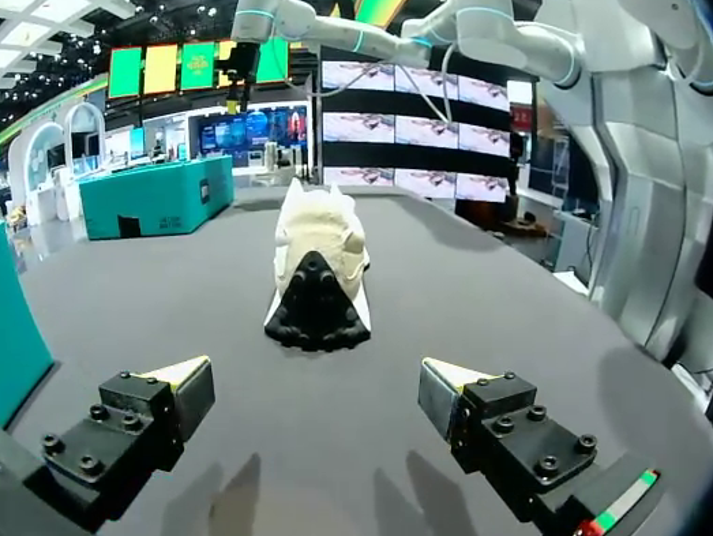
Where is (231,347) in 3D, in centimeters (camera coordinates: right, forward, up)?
(-10.5, 22.2, -6.8)

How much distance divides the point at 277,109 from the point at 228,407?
682.8 cm

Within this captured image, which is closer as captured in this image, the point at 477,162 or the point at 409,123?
the point at 409,123

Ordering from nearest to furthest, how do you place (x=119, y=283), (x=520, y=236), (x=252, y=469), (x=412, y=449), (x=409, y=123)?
(x=252, y=469) < (x=412, y=449) < (x=119, y=283) < (x=409, y=123) < (x=520, y=236)

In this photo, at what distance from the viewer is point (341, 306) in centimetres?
21.8

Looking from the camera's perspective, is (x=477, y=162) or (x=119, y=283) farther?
(x=477, y=162)

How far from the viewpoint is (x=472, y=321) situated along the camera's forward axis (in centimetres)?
27.2

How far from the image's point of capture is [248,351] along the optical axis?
221mm

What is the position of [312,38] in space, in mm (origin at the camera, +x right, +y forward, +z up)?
(-102, 599, 625)

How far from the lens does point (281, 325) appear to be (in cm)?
22.6

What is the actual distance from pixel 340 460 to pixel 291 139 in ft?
22.087

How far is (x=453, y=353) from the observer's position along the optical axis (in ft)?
0.744

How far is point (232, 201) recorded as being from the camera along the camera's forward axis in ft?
2.642

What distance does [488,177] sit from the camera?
274.1 centimetres

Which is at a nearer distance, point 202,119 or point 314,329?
point 314,329

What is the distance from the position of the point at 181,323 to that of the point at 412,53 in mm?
887

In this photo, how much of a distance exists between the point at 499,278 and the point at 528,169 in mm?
5882

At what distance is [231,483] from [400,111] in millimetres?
2687

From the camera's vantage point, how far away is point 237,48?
495mm

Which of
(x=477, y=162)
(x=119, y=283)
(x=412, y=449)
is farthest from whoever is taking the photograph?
(x=477, y=162)

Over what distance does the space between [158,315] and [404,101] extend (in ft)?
8.544

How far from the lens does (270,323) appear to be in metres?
0.233

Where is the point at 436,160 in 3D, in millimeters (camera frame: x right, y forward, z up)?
(784, 2552, 1015)
